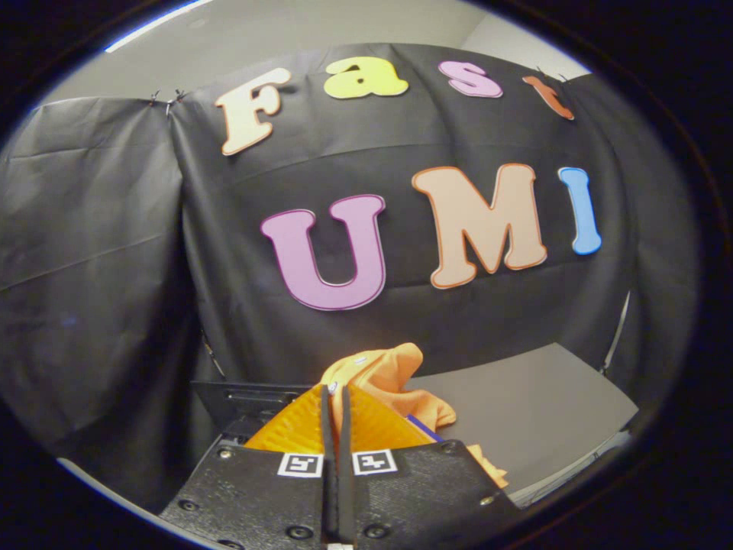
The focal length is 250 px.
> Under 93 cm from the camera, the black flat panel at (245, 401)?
yes
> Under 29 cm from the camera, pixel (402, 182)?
no
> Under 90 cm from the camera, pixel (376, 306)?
yes
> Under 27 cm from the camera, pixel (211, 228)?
no
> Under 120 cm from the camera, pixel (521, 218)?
yes
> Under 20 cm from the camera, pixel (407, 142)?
no
